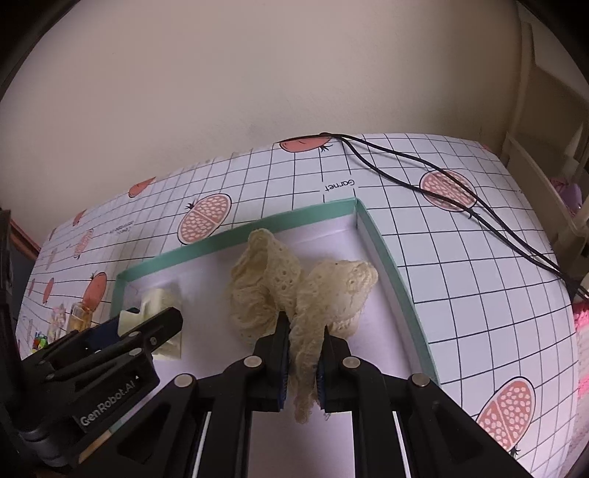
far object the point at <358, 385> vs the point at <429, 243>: The point at <429, 243>.
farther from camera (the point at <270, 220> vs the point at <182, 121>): The point at <182, 121>.
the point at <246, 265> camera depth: 14.0 centimeters.
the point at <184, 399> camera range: 5.3 centimeters.
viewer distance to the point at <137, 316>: 14.4 centimeters.
